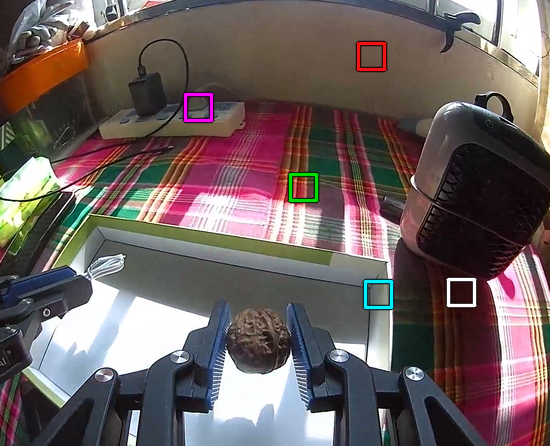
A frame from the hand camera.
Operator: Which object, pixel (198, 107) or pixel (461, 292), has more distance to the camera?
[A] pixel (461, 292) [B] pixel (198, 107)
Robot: B
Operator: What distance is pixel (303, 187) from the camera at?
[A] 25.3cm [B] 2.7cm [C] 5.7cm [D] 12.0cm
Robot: A
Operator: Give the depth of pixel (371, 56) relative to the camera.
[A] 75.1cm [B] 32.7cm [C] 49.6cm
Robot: B
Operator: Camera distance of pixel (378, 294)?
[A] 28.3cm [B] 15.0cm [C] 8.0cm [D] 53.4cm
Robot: B
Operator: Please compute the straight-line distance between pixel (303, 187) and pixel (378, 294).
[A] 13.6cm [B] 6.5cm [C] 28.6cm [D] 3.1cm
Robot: A
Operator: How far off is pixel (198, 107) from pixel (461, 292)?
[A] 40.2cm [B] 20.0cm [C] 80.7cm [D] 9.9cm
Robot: A
